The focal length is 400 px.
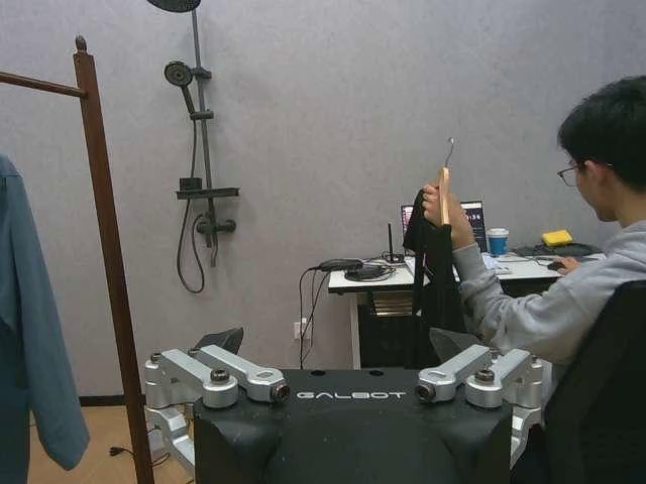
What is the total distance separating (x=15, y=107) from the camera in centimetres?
199.2

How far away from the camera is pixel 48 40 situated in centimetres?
193.3

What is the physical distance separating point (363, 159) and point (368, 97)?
0.961ft

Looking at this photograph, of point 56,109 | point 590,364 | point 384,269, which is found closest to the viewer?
point 590,364

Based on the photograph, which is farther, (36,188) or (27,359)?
(36,188)

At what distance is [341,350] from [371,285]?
716 mm

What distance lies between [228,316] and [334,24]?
152.4cm

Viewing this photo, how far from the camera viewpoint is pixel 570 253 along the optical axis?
1741 mm

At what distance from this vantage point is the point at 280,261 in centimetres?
200.9

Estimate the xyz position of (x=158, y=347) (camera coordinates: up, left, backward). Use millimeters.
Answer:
(-548, 853, -2085)

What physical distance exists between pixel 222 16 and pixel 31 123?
1120 mm

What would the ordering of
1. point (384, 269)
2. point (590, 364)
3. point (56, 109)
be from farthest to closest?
point (56, 109) → point (384, 269) → point (590, 364)

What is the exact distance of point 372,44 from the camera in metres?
1.834

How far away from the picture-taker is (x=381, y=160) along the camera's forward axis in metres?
1.908

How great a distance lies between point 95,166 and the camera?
111.2 cm

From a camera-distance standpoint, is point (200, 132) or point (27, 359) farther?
point (200, 132)

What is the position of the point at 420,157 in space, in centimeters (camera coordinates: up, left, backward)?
(41.6, -48.3, -189.4)

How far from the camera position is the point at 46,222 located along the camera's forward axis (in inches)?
81.30

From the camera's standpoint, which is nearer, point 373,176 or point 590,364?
point 590,364

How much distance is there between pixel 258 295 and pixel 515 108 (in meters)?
1.537

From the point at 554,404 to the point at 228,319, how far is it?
5.255 feet

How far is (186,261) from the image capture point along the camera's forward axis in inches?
80.30

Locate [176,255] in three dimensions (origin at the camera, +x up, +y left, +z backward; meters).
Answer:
(-0.058, 0.743, -2.040)
